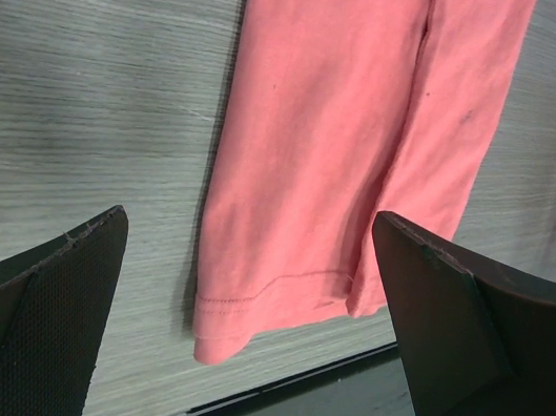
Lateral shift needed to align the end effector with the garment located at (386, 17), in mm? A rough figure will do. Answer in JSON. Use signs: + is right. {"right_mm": 77}
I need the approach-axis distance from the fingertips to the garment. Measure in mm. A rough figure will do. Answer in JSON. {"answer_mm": 140}
